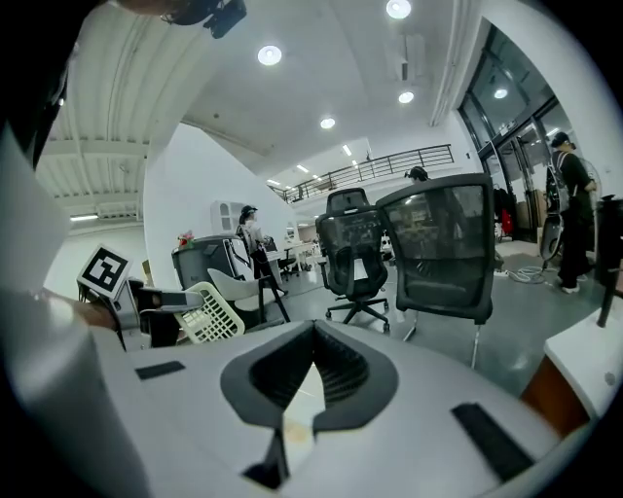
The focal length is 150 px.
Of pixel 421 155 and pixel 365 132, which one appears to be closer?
pixel 421 155

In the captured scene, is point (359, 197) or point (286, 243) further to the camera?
point (286, 243)

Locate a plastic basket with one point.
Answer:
(211, 312)

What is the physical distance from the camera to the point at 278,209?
4446 mm

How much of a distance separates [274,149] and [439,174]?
7.178m

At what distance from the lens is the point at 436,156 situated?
386.7 centimetres

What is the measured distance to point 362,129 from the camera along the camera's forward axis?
497.2cm

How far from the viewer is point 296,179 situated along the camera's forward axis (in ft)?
24.253

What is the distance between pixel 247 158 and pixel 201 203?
5.268m

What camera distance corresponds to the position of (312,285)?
2.817 m

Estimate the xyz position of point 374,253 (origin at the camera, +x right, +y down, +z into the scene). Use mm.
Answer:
(477, 29, 1126)

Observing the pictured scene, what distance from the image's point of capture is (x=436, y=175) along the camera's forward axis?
13.455 ft

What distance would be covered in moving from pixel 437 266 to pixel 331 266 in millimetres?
778

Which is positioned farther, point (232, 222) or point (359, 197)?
point (232, 222)

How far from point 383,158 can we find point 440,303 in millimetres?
6345

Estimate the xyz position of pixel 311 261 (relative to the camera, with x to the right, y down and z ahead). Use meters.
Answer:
(-0.098, 0.421, 5.363)

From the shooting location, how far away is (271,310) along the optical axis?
6.197 ft

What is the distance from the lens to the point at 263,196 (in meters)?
3.891
